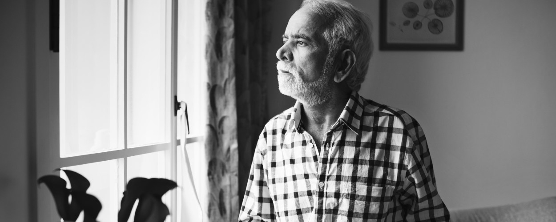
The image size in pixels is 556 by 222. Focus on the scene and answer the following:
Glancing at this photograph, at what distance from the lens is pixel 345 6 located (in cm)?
108

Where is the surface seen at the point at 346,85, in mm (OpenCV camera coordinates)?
(200, -76, 1110)

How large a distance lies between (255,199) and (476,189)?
184cm

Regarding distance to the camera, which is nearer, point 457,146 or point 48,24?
point 48,24

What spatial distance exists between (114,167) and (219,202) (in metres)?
0.61

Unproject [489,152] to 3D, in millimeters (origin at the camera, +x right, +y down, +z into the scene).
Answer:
(1313, 256, 2359)

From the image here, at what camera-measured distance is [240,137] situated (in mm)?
1992

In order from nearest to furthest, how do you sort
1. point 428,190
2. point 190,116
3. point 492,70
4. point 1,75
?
point 1,75, point 428,190, point 190,116, point 492,70

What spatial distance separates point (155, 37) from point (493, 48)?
77.8 inches

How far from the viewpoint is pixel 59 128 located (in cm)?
96

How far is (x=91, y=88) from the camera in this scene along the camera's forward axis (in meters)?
1.14

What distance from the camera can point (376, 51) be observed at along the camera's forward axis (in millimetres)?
2402

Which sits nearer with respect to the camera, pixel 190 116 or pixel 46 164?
pixel 46 164

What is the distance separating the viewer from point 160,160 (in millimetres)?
1532

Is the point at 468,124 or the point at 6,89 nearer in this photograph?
the point at 6,89

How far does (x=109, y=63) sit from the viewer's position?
3.99 ft

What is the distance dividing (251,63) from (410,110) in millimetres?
1065

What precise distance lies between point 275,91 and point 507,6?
151 centimetres

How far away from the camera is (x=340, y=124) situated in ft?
3.41

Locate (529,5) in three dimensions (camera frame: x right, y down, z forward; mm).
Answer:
(1528, -643, 2299)

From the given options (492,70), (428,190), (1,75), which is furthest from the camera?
(492,70)

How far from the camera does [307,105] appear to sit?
1071 mm

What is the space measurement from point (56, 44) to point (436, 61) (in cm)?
210
